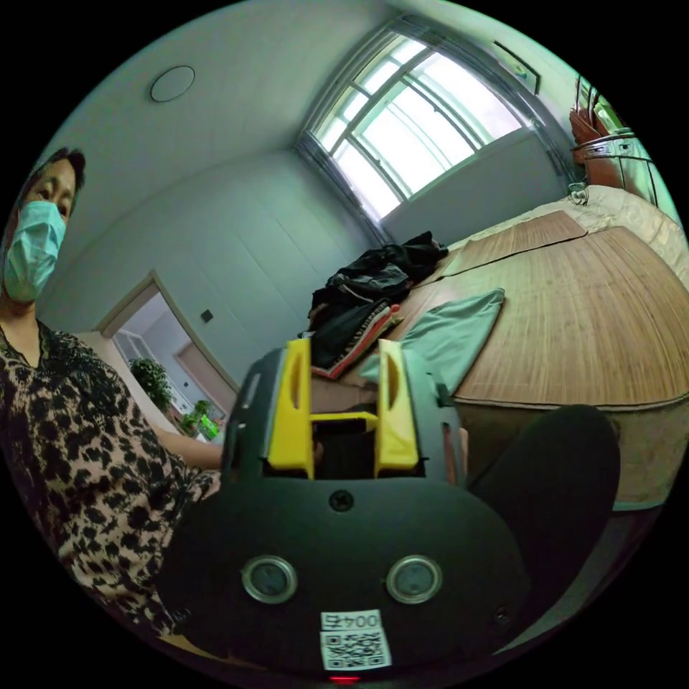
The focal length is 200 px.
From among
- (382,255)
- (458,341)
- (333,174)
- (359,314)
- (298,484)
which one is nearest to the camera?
(298,484)

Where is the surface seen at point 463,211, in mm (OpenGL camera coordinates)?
(1337, 1571, -1732)

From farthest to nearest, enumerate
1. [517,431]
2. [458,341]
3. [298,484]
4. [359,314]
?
[359,314] > [458,341] > [517,431] > [298,484]

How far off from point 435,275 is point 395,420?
4.321ft

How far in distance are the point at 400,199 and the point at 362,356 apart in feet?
8.745

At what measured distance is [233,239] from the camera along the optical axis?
2.021 m

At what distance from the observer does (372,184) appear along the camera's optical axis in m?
2.437

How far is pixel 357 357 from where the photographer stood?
0.833 meters

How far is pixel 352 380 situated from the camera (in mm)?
748

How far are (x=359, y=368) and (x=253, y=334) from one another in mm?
1762

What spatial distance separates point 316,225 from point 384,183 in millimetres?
1184

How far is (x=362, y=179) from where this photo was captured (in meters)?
2.471

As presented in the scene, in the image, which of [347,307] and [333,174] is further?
[333,174]

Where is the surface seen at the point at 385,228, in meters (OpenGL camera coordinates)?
(0.614, 1.853, -2.722)

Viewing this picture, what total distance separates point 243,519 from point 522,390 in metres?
0.401

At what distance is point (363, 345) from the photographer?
0.843 m

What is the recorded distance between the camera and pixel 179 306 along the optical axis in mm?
1729

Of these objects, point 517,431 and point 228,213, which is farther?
point 228,213

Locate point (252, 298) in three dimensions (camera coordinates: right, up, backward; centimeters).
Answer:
(-108.4, 59.2, -214.9)

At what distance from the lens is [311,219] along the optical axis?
2534 millimetres

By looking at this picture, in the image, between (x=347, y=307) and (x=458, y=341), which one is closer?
(x=458, y=341)

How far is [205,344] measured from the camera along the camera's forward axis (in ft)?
6.166
